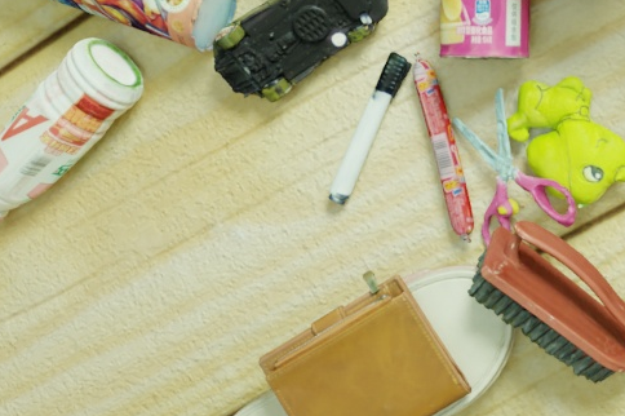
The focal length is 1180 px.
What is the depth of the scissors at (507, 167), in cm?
90.3
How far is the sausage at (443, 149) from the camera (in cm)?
93.1
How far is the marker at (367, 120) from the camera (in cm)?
94.9
